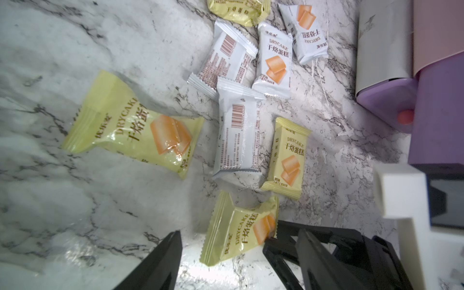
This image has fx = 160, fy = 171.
Is the marble at <90, 207> located left of the jaws in this frame? -> Yes.
Imagine sliding the marble at <90, 207> to where the yellow-green packet at <240, 228> is: how far left/right, up/down and forward/back does it go, by the camera's axes? Answer in cm. Positive means right and down and forward. -> [+10.6, +1.9, +1.2]
